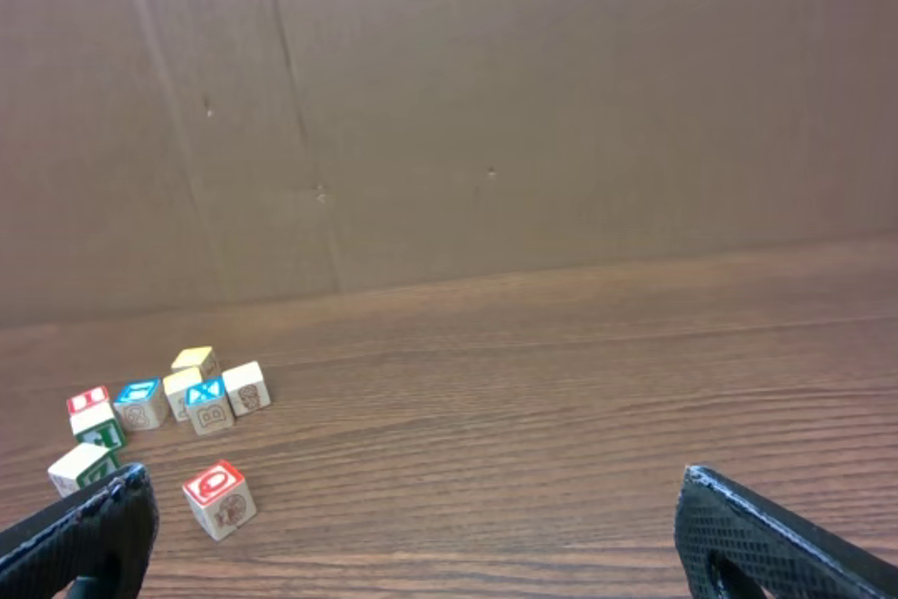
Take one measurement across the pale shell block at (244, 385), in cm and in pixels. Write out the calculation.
Actual size ≈ 3.8 cm
Edge pixels: (238, 366), (253, 409)
Size in the image = √((253 − 238)² + (409 − 366)²) = 46 px
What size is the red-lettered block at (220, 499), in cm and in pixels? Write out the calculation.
Actual size ≈ 4.0 cm
Edge pixels: (204, 473), (238, 526)
Size in the image = √((238 − 204)² + (526 − 473)²) = 63 px
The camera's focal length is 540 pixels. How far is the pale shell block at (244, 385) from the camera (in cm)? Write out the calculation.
Depth = focal length × actual size ÷ size in the image = 540 × 3.8 ÷ 46 = 44.6 cm
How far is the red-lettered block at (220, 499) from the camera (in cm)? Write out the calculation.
Depth = focal length × actual size ÷ size in the image = 540 × 4.0 ÷ 63 = 34.3 cm
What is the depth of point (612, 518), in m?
0.305
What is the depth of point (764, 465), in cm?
32.3
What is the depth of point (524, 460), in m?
0.358
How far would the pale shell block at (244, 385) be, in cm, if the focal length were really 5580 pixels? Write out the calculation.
Depth = focal length × actual size ÷ size in the image = 5580 × 3.8 ÷ 46 = 461.0 cm
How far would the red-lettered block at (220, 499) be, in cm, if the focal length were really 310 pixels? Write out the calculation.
Depth = focal length × actual size ÷ size in the image = 310 × 4.0 ÷ 63 = 19.7 cm
